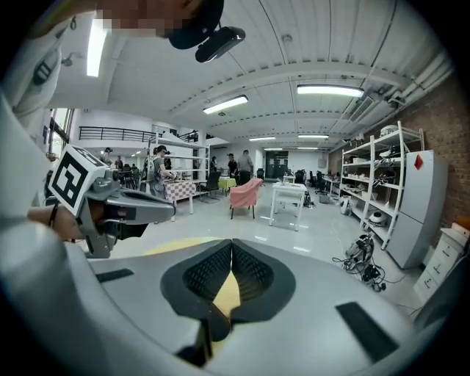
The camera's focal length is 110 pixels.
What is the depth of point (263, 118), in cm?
336.1
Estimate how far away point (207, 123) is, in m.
3.997
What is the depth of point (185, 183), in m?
2.212
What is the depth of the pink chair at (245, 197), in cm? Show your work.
Actual size ≈ 60.3 cm
Edge pixels: (229, 194), (256, 200)
Size in the image = √((256 - 229)² + (200 - 194)²) = 28 px
Depth = focal length · actual size / size in the image = 110 · 60.3 / 28 = 236.9 cm
